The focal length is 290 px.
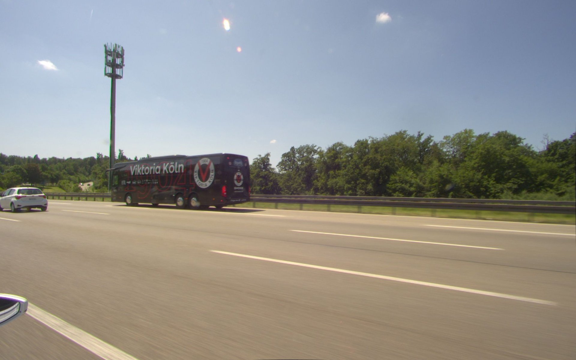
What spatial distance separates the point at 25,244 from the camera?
316 inches

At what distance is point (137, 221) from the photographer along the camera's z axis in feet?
43.5

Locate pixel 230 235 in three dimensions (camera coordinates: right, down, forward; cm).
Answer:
(-181, 150, 928)

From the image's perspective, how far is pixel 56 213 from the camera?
58.0ft

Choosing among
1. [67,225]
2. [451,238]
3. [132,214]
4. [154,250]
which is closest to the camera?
[154,250]

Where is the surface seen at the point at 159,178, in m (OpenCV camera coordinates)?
(-9.25, -0.52, 21.06)

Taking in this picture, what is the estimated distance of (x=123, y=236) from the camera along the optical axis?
30.4 ft

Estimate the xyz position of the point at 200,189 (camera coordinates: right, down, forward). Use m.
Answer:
(-5.61, 0.26, 18.76)

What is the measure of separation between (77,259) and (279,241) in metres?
4.66

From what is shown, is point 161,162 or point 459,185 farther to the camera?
point 459,185

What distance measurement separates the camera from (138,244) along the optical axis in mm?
7804

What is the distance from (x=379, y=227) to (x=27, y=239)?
450 inches

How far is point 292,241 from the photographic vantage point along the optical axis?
27.1 ft

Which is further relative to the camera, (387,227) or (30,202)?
(30,202)

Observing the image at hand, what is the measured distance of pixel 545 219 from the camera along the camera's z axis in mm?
13705

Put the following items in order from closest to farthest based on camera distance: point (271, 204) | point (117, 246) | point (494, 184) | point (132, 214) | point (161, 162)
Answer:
1. point (117, 246)
2. point (132, 214)
3. point (161, 162)
4. point (271, 204)
5. point (494, 184)

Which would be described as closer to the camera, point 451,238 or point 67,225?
point 451,238

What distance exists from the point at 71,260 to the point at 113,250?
93 centimetres

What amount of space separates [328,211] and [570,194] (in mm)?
67179

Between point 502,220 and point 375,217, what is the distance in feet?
18.9

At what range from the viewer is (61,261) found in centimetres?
616

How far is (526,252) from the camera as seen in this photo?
6896 millimetres

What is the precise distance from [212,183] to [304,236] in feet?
35.0
